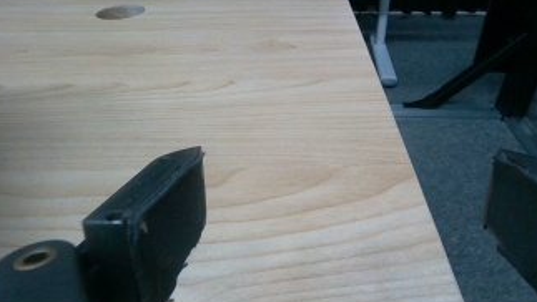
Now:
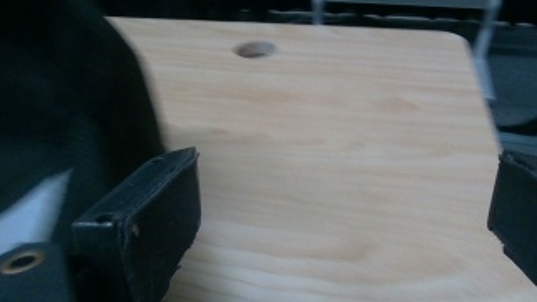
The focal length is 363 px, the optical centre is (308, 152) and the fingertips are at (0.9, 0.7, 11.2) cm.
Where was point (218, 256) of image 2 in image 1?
[43, 207]
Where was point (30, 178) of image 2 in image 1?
out of view
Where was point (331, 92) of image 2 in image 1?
[203, 41]
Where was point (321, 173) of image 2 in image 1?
[184, 111]
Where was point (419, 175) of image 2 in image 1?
[295, 101]
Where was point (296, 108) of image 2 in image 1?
[162, 58]
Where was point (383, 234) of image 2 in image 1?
[251, 158]
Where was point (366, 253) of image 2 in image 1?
[231, 178]
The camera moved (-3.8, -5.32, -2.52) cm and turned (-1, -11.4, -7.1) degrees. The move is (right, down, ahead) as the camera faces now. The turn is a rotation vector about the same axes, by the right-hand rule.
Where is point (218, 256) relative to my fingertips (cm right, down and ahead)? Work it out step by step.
Match in image 1: (43, 207)
Lens distortion: small
With the camera's turn undone = (43, 207) rotated by (1, 11.4, 7.1) degrees = (137, 170)
Shift in y = 170 - 256 = -86 px
Pixels from centre = 170 - 152 = 18 px
Depth = (focal length * move down - pixels from centre * move ahead) / shift = (363 * (-5.32) - 18 * (-2.52)) / (-86) = (-1931.16 - (-45.36)) / (-86) = -1885.8 / (-86) = 21.9 cm
Right of the camera = (x - centre x) * depth / focal length = (218 - 308) * 21.9 / 363 = -5.4 cm
Down from the camera = (y - centre y) * depth / focal length = (256 - 152) * 21.9 / 363 = 6.3 cm
From the fingertips = (right, down, depth) - fingertips = (-5.4, 6.3, 21.9) - (0.9, 0.7, 11.2) = (-6.3, 5.6, 10.7) cm
Between the fingers? no
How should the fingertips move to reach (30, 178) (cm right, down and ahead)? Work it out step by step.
Match in image 1: out of view, so can't triangulate
Depth ~ 24.3 cm
Right of the camera ~ -18.8 cm
Down from the camera ~ 1.8 cm
From the fingertips = (right, down, depth) - fingertips = (-18.8, 1.8, 24.3) - (0.9, 0.7, 11.2) = (-19.7, 1.1, 13.1) cm
Between the fingers? no
